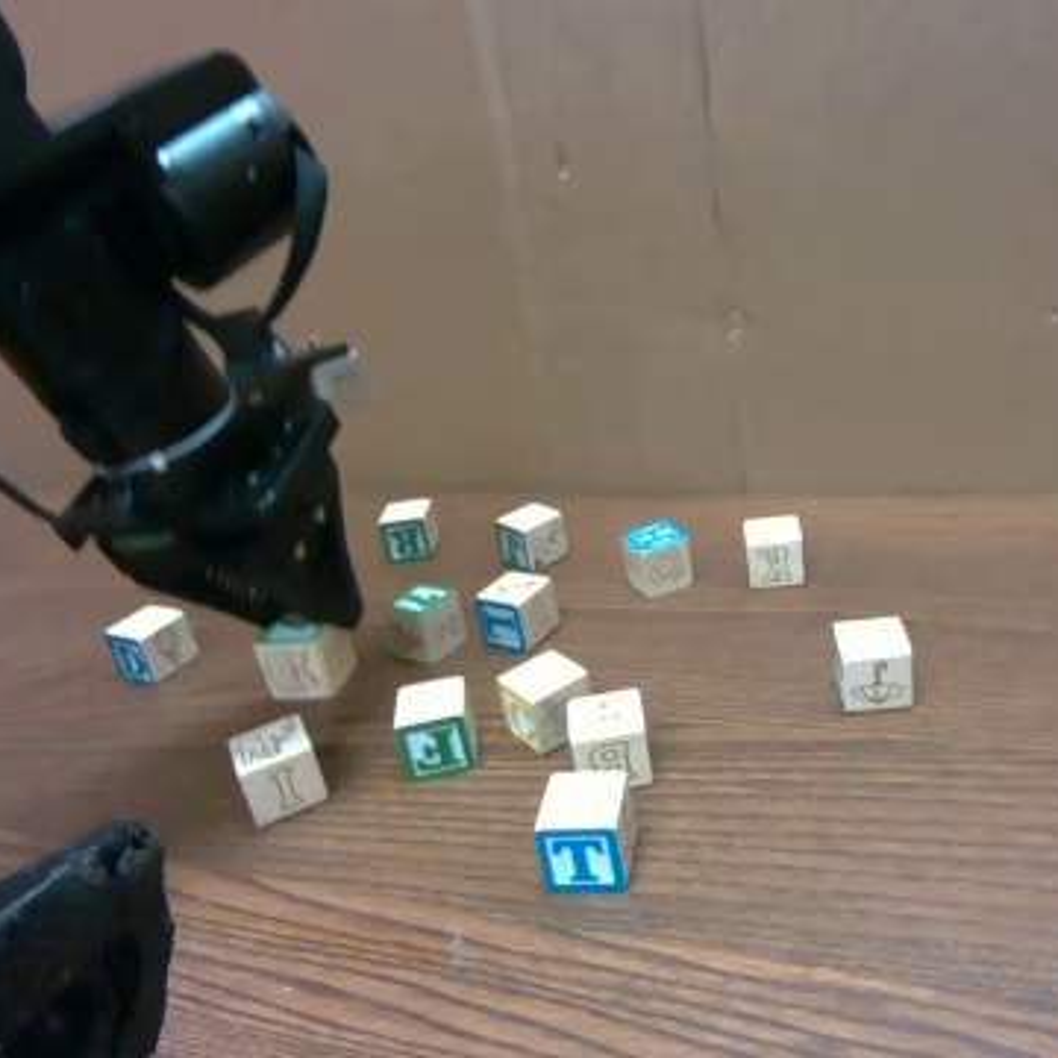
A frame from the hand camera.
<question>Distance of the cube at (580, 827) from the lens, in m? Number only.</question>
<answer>0.331</answer>
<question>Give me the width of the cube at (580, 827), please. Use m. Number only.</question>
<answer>0.034</answer>
